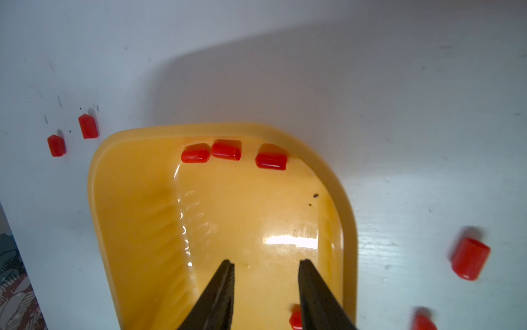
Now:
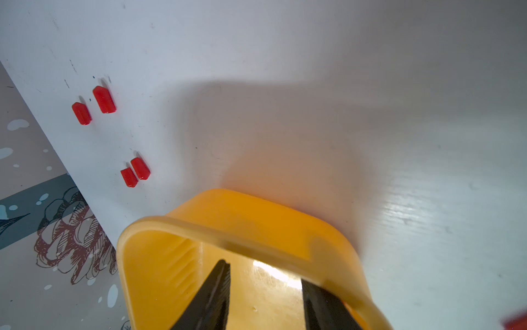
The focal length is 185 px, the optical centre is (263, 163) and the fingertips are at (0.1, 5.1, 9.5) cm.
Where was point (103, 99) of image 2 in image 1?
[86, 126]
